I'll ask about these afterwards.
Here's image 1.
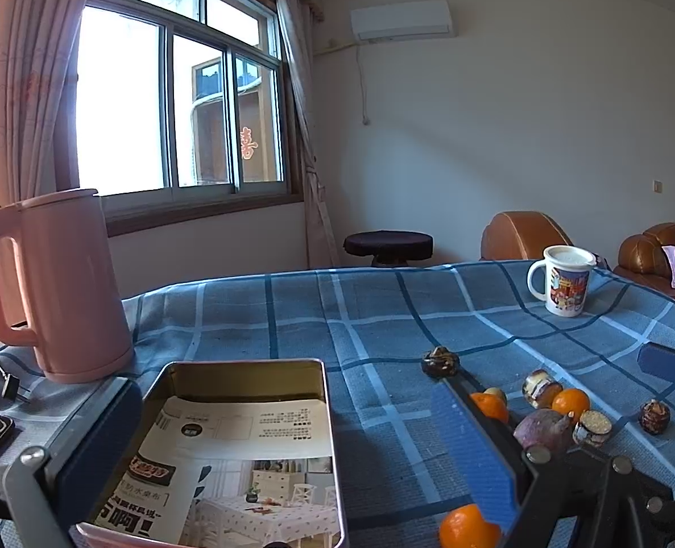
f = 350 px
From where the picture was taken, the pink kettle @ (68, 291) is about 30.8 cm away.
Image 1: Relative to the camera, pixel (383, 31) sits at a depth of 218.8 cm.
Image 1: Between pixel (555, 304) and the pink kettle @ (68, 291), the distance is 70.2 cm.
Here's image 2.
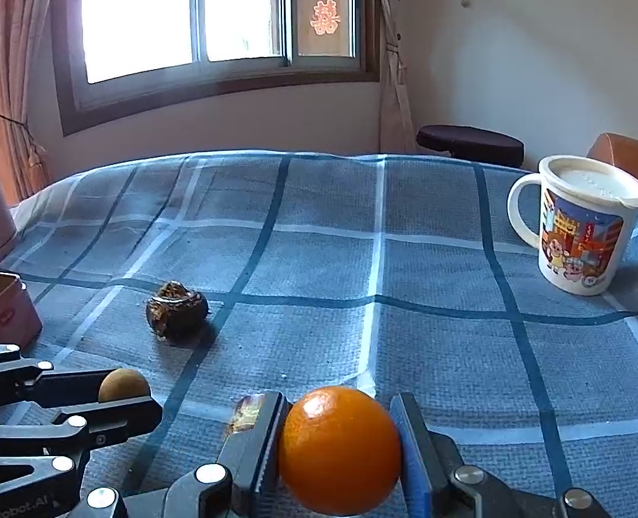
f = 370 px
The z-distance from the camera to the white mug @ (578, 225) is 22.9 cm.
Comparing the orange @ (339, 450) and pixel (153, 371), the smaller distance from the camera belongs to the orange @ (339, 450).
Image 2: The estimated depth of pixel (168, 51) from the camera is 125.6 cm.
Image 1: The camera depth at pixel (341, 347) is 41.8 cm.
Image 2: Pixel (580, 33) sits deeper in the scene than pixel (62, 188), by 100.8 cm.
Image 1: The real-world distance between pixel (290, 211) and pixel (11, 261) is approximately 189.0 cm.
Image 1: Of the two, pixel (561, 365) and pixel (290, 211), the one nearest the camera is pixel (561, 365).
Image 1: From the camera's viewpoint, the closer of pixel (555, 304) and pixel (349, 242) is pixel (555, 304).
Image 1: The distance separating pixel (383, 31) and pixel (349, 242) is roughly 168.5 cm.
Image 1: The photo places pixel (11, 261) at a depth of 61.3 cm.
